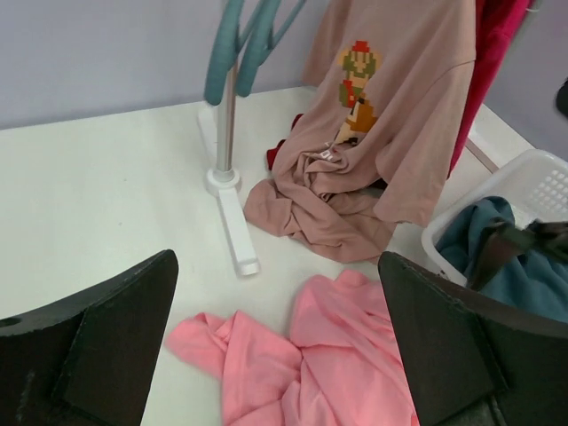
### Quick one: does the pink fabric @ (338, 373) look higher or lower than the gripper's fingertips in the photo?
lower

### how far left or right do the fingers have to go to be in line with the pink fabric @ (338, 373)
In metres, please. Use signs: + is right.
0.058

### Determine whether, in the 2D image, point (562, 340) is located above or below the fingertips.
below

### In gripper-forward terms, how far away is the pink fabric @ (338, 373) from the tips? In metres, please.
0.028

